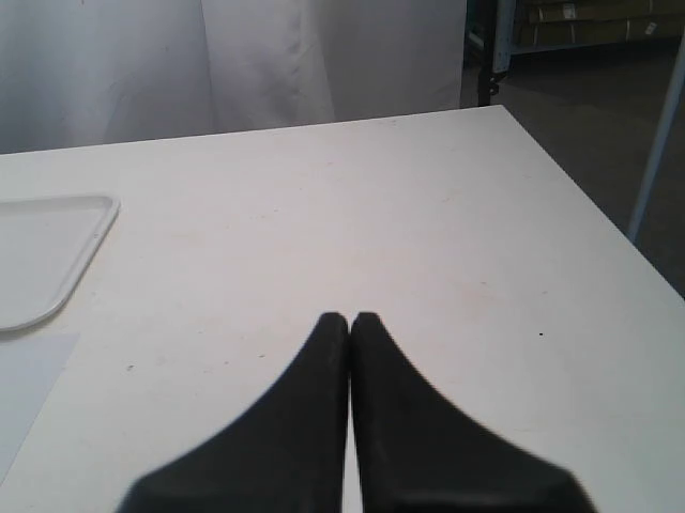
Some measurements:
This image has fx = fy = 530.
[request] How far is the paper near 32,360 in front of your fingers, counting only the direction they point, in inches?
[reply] Around 8.4 in.
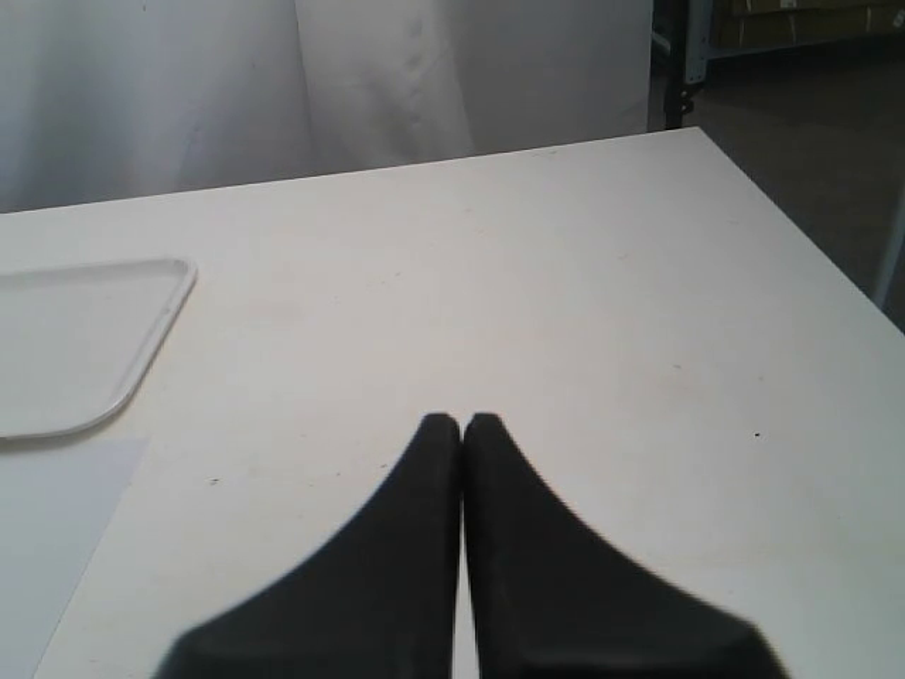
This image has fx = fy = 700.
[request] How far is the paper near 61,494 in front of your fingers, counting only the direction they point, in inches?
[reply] Around 8.2 in.
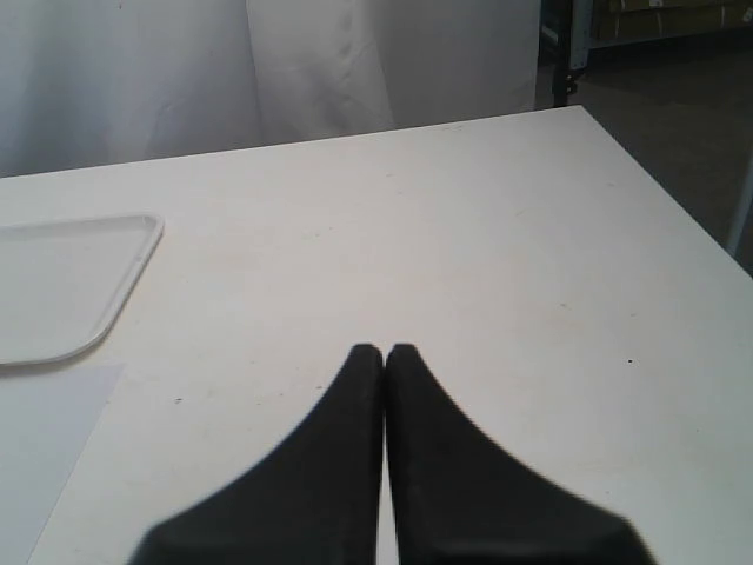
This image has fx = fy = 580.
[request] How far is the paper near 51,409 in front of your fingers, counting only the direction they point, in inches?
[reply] Around 8.3 in.
